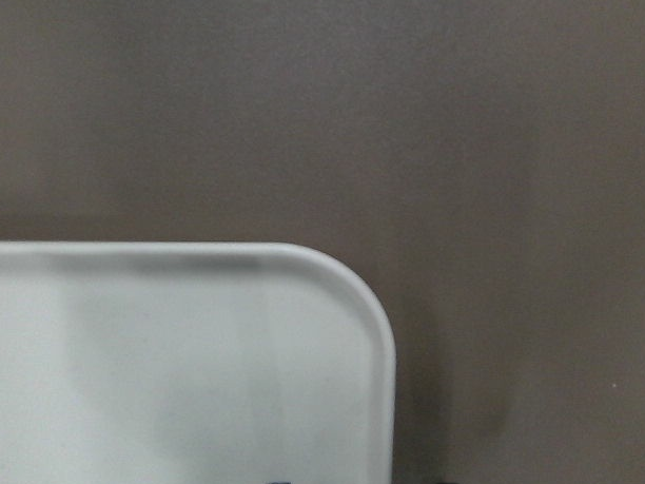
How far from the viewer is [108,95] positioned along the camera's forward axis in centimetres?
13.9

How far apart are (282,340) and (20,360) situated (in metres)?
0.08

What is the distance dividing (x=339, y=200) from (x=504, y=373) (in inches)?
2.95

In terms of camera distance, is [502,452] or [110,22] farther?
[502,452]

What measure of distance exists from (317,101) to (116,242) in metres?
0.07

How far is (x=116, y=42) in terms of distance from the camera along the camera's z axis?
13.7 cm

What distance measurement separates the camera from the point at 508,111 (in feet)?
0.46

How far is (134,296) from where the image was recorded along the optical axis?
0.473ft

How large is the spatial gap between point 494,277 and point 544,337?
25 millimetres

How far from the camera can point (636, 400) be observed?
15.4 cm

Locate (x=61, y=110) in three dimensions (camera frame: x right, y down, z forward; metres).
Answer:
(-0.075, -0.038, 0.139)

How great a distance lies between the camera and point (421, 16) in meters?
0.14

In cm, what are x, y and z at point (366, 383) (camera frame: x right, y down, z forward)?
(1.3, 4.3, 14.8)

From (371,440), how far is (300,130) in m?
0.10

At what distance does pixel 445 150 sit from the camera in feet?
0.47

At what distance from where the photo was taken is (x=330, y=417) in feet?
0.49

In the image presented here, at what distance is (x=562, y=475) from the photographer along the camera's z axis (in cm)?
15.8

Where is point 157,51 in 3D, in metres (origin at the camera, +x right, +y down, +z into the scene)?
(-0.046, -0.054, 0.137)

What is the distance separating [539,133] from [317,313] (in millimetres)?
83
